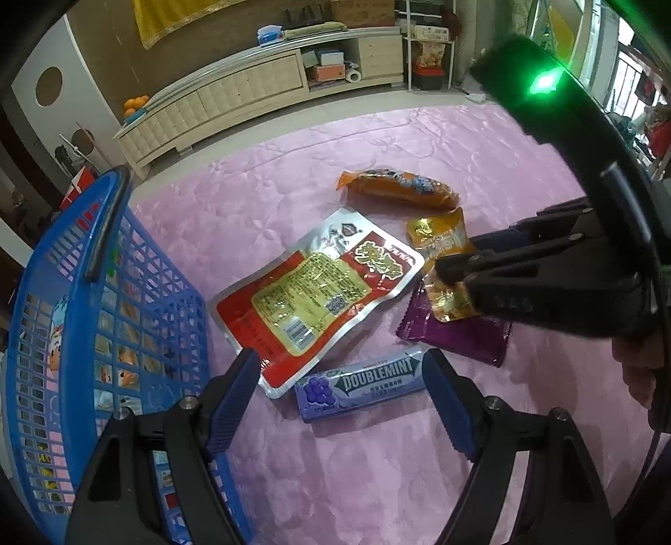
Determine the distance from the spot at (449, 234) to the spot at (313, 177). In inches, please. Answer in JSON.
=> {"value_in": 5.6}
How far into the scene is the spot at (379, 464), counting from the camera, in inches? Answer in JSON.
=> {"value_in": 5.0}
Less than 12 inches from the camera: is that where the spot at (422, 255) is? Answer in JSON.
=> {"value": true}
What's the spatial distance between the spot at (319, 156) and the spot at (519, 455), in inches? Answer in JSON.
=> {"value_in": 12.9}
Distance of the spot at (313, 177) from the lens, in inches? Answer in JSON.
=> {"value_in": 9.5}
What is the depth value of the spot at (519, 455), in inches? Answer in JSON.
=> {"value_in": 4.3}
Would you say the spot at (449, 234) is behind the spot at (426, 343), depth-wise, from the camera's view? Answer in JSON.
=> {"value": true}
